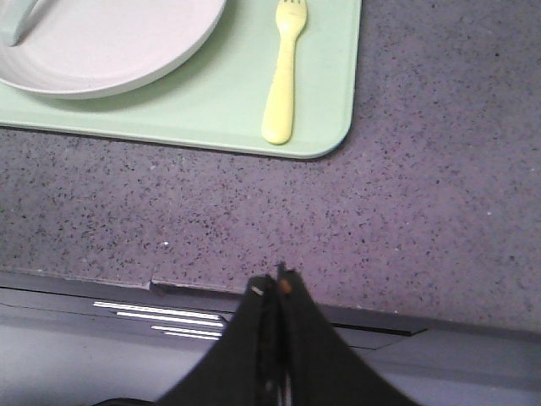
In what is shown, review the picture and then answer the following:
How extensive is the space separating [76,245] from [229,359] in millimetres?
245

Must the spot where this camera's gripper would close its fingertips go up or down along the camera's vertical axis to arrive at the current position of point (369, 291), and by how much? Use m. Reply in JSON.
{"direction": "down", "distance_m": 0.030}

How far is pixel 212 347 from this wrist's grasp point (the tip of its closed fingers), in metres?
0.041

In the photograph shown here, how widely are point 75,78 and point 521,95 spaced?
1.153 ft

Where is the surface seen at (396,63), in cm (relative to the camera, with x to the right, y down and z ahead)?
(10.4, -10.5, 33.8)

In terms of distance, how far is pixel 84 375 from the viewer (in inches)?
37.31

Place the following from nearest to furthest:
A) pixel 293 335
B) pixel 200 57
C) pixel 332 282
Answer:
pixel 293 335 → pixel 332 282 → pixel 200 57

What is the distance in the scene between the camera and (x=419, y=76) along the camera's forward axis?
33.1 cm

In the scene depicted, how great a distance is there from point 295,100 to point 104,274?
7.38 inches

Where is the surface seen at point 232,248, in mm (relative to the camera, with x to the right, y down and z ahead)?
(-24, 37, 280)

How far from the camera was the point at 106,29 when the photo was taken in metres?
0.364

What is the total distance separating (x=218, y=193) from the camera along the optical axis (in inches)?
11.71

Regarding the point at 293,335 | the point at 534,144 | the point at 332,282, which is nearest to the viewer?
the point at 293,335

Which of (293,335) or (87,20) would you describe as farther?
(87,20)

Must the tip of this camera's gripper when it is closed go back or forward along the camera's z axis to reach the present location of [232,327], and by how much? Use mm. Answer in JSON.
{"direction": "back", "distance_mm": 31}

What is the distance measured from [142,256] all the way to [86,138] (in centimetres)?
10.9

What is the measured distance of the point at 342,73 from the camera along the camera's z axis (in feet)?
1.095

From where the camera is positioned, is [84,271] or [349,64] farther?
[349,64]

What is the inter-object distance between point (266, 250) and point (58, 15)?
0.938 feet

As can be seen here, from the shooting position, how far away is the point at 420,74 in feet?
1.091

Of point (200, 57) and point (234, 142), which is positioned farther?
point (200, 57)

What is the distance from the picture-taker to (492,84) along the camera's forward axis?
0.325 m

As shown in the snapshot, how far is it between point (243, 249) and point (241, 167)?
0.203 ft

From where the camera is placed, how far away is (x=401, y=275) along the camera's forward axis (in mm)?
268

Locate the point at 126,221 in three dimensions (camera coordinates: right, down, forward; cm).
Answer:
(-9.9, 2.0, 29.2)

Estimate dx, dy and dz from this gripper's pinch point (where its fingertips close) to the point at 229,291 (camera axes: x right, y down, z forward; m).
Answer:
(-0.028, 0.032, 0.153)

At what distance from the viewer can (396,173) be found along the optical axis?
0.298 m
